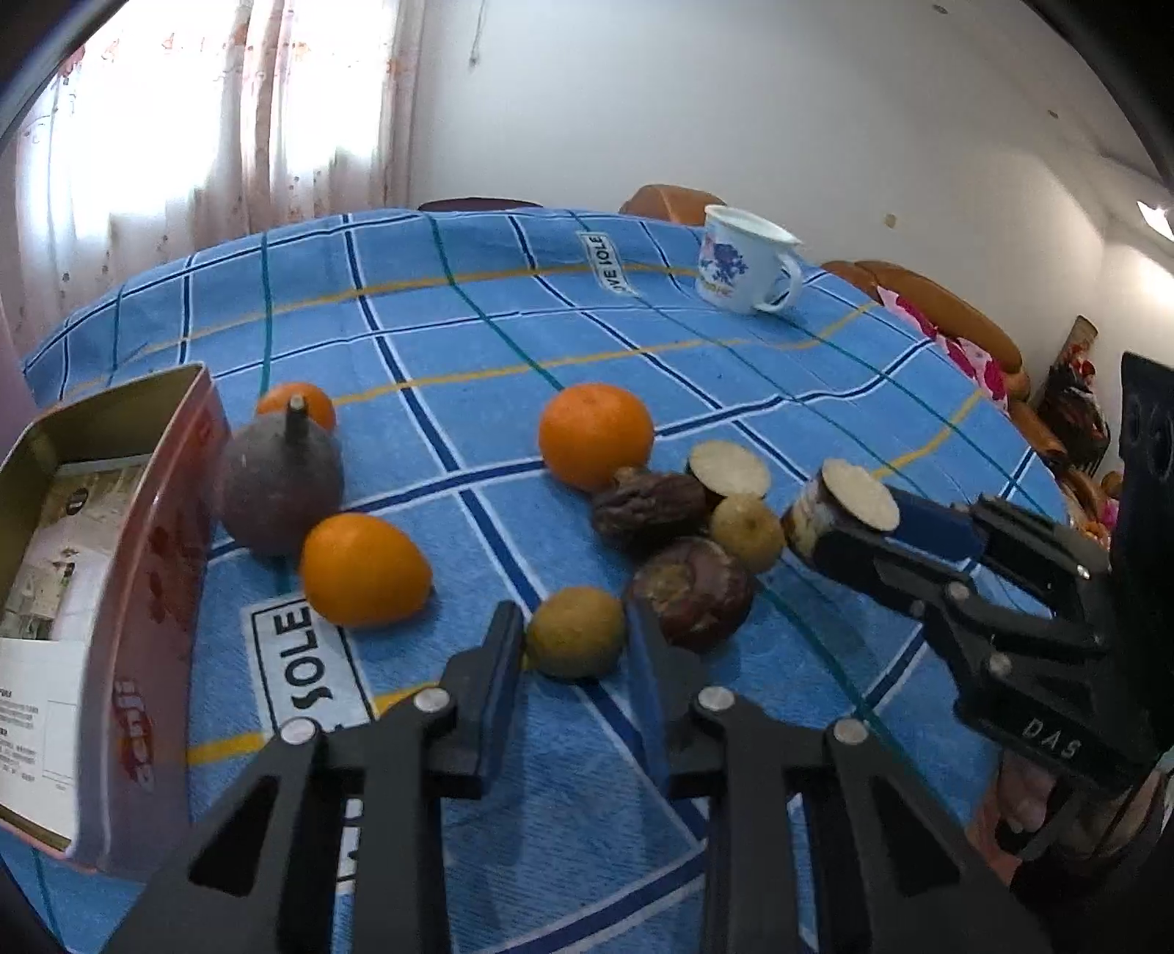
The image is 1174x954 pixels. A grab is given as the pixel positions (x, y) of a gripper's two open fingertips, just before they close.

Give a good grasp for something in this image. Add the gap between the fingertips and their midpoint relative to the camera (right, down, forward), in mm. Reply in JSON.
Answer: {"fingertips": [[282, 625], [461, 557]], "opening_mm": 63, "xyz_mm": [-62, 28, 127]}

